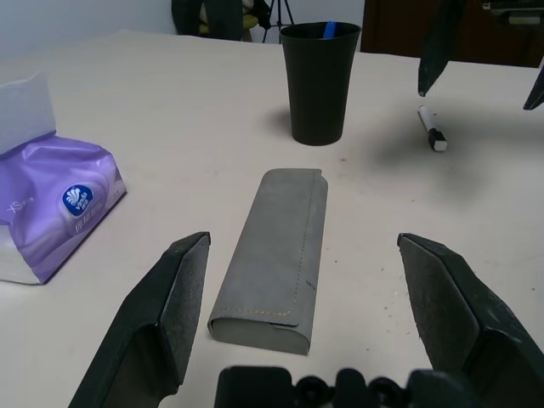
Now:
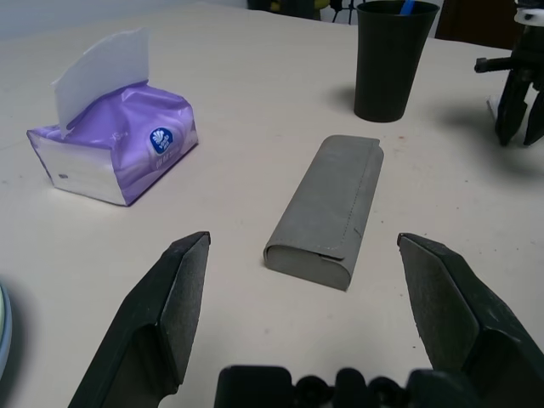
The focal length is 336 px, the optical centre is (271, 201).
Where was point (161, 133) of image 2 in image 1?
[76, 191]
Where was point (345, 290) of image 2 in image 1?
[306, 354]
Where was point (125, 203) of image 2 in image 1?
[39, 281]
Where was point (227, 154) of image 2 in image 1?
[160, 201]
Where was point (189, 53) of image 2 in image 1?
[113, 86]
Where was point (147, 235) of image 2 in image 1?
[69, 319]
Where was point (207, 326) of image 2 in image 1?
out of view
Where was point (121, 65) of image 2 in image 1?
[16, 120]
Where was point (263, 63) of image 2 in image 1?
[193, 91]
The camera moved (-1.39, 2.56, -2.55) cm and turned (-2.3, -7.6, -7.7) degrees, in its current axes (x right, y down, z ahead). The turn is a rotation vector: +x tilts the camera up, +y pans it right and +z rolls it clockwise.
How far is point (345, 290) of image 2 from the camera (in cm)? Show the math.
Same point in image 1: (306, 354)
Lens distortion: small
Corrected for the turn = (306, 354) rotated by (2.3, 7.6, 7.7) degrees = (331, 347)
Parallax in y = 347 − 290 = 57 px
Pixels from centre = 347 − 201 = 146 px
Depth = (focal length × move down − pixels from centre × move ahead) / parallax = (336 × 2.56 − 146 × (-2.55)) / 57 = (860.16 − (-372.3)) / 57 = 1232.46 / 57 = 21.6 cm
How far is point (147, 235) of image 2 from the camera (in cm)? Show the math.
Same point in image 1: (69, 319)
Lens distortion: small
Corrected for the turn = (69, 319) rotated by (2.3, 7.6, 7.7) degrees = (116, 274)
Parallax in y = 274 − 235 = 39 px
Pixels from centre = 274 − 201 = 73 px
Depth = (focal length × move down − pixels from centre × move ahead) / parallax = (336 × 2.56 − 73 × (-2.55)) / 39 = (860.16 − (-186.15)) / 39 = 1046.31 / 39 = 26.8 cm
